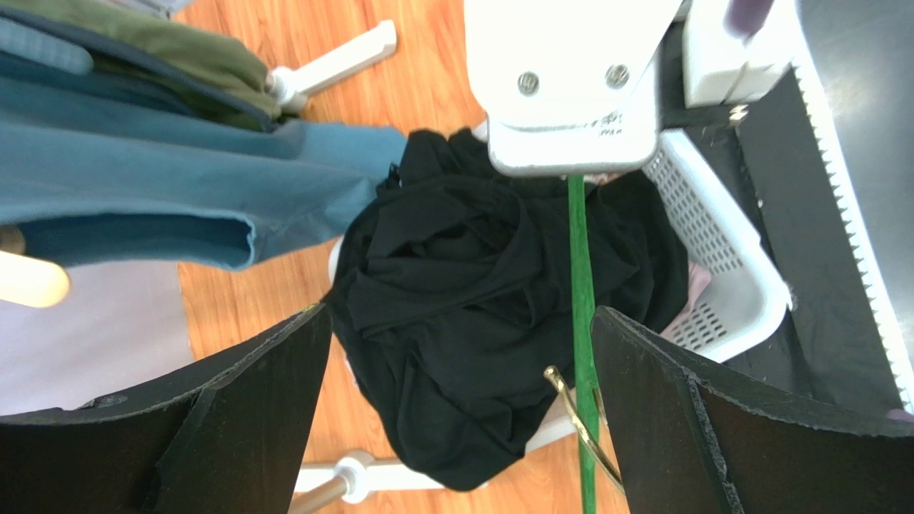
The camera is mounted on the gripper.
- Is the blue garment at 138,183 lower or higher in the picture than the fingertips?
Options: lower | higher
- higher
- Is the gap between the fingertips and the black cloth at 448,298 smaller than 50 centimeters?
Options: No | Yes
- Yes
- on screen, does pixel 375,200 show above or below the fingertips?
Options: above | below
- above
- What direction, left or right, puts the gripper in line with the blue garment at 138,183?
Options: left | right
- left
